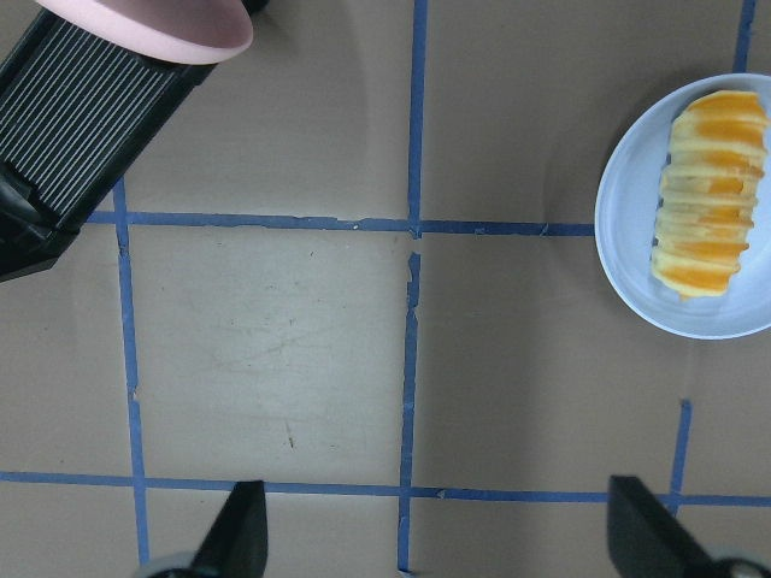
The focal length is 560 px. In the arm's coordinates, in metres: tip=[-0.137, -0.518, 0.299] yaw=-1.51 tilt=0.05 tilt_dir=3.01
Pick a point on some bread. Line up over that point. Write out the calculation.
Bread: pixel (706, 199)
Going straight down, the gripper lands at: (409, 298)
Offset right in the picture ≈ 0.210 m
Offset up in the picture ≈ 0.076 m
Picture right, in the arm's axes = (cos(yaw), sin(yaw)) = (cos(-1.51), sin(-1.51)) = (0.061, -0.998)
Picture up, in the arm's axes = (-sin(yaw), cos(yaw)) = (0.998, 0.061)
Move = offset right × picture right + offset up × picture up = 0.210 × (0.061, -0.998) + 0.076 × (0.998, 0.061) = (0.089, -0.205) m
Goal = tip + move = (-0.137, -0.518) + (0.089, -0.205) = (-0.048, -0.723) m
Length of the move = √(0.089² + (-0.205)²) = 0.223 m
Lined up already (within 0.02 m)? 0.223 ≥ 0.02, so no
